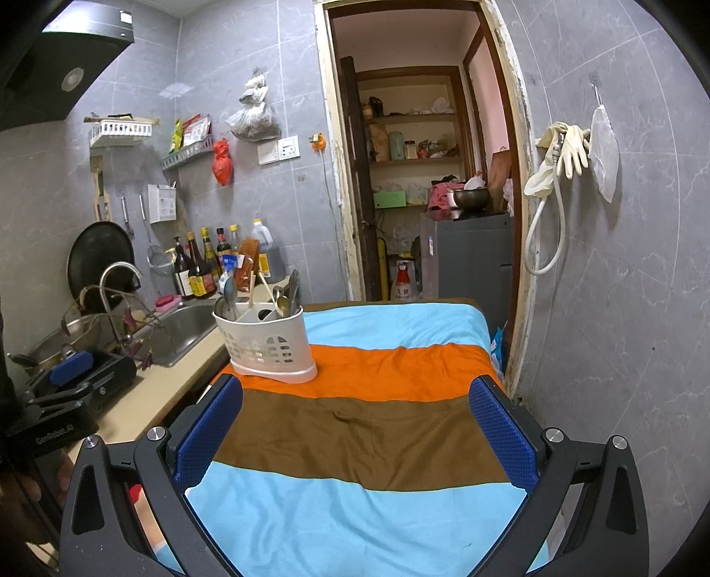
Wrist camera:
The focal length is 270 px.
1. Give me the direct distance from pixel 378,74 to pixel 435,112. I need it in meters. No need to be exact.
0.57
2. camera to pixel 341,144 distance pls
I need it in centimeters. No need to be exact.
89
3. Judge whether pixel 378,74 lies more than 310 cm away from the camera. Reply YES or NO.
NO
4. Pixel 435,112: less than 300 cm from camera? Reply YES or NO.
YES
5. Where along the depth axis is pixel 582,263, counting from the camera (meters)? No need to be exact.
0.67
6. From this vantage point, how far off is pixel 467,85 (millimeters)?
1509
